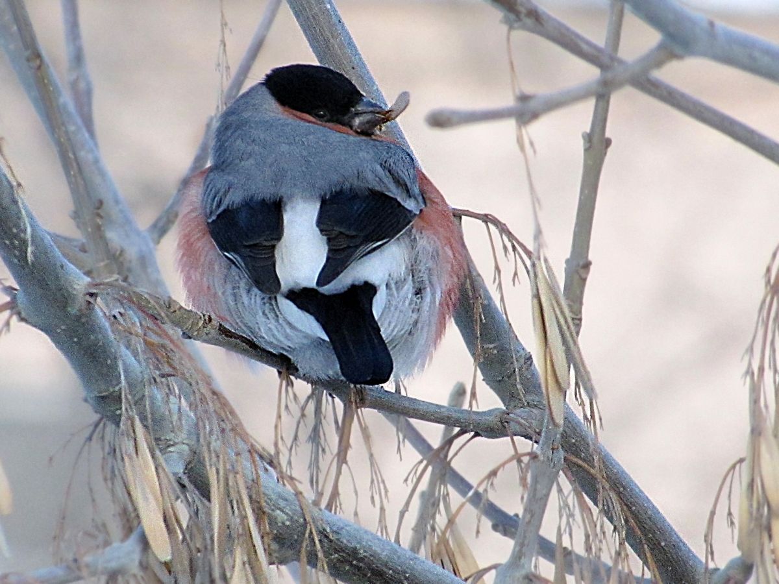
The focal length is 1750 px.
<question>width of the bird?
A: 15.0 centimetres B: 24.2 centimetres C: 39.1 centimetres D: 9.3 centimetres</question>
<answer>D</answer>
